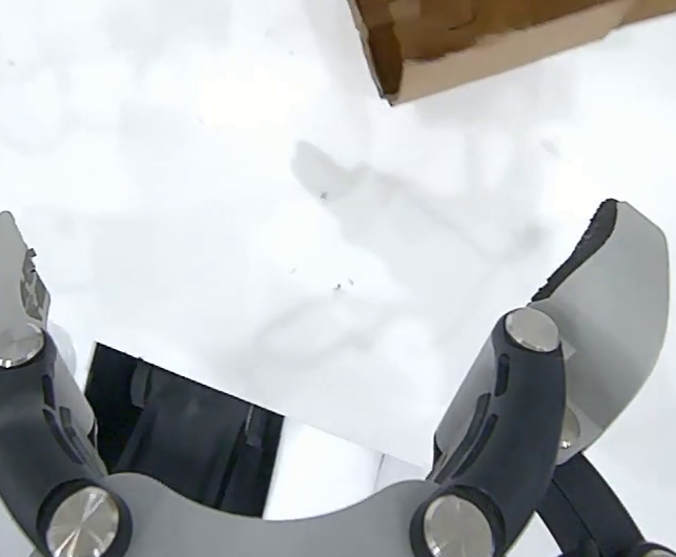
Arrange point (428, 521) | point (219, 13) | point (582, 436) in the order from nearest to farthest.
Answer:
point (428, 521) → point (582, 436) → point (219, 13)

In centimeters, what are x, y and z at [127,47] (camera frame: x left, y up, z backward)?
(12.4, 13.2, -26.7)

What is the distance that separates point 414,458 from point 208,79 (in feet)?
0.848

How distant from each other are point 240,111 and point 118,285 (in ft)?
0.456

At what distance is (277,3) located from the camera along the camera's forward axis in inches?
9.77

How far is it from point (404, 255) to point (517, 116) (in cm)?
9.7

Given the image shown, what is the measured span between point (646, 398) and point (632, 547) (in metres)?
0.249

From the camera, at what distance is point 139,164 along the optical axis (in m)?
0.291

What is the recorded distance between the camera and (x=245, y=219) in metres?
0.294

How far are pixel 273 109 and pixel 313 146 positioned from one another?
3.0 cm

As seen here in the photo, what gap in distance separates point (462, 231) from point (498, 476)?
0.217 metres

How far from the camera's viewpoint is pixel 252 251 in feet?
0.987

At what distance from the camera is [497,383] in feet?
0.278

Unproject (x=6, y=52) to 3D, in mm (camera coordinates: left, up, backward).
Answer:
(207, 137, -276)

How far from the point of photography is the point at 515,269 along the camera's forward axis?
0.283 m

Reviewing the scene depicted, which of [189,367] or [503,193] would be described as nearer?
[503,193]

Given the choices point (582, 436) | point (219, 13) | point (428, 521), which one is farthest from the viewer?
point (219, 13)

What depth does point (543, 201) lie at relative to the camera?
268 mm

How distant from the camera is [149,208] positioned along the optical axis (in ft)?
0.984

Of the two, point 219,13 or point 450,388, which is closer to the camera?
point 219,13

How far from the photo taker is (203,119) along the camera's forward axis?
27.6 cm

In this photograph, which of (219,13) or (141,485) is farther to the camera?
(219,13)

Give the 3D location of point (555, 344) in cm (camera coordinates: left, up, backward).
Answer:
(-3.4, -1.0, -8.5)
